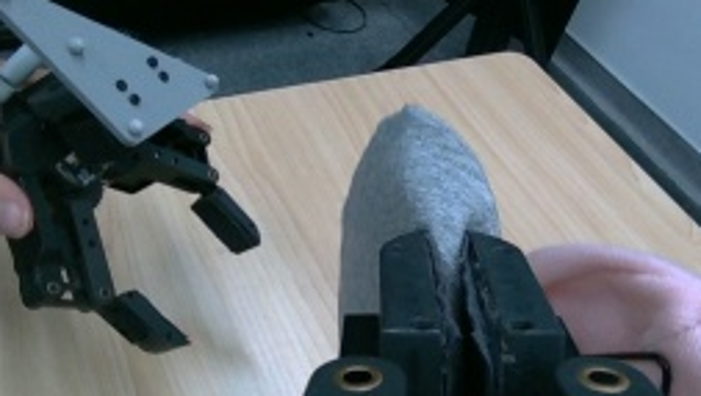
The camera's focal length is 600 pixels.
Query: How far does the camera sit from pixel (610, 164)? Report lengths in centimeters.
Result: Somewhere near 56.5cm.
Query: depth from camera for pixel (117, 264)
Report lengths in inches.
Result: The depth is 16.4in.
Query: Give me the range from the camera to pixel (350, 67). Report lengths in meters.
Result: I'd estimate 1.591m.
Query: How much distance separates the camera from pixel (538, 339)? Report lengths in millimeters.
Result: About 73mm.
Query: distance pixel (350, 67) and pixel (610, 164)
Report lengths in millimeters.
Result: Around 1098mm.
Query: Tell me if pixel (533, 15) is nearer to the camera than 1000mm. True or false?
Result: False
